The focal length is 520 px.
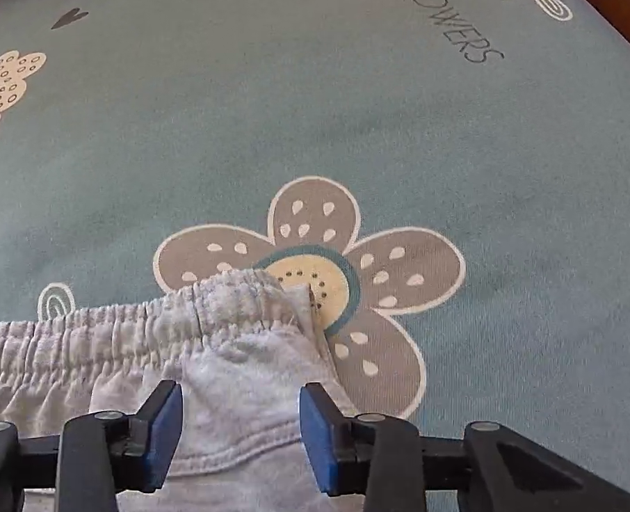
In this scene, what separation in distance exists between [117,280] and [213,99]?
148 millimetres

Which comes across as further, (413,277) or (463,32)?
(463,32)

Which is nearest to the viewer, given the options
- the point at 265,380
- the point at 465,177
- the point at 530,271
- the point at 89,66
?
the point at 265,380

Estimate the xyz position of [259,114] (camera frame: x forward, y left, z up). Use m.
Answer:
(0.327, 0.035, 0.092)

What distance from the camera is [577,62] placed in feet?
1.05

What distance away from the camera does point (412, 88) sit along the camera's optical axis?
323 mm

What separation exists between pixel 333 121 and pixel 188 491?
229 millimetres

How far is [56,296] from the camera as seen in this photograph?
0.27 metres

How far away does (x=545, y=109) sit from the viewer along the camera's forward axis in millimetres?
300

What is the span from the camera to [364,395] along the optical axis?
0.22 m

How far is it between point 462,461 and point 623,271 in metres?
0.20

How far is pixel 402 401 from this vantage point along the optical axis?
0.708ft

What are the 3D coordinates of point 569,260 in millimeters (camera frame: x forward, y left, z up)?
(241, -131, -1)

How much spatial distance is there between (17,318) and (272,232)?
6.20 inches

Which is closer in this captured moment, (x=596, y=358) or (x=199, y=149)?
(x=596, y=358)

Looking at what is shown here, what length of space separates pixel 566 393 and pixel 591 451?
0.03 meters

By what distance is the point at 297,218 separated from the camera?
0.908 ft

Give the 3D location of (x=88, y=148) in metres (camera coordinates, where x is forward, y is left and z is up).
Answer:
(0.335, 0.158, 0.078)

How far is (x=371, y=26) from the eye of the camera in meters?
0.37

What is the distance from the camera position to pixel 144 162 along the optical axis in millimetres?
318

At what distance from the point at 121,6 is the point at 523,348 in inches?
18.53

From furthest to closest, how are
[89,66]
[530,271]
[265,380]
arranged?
1. [89,66]
2. [530,271]
3. [265,380]

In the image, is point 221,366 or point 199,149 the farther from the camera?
point 199,149
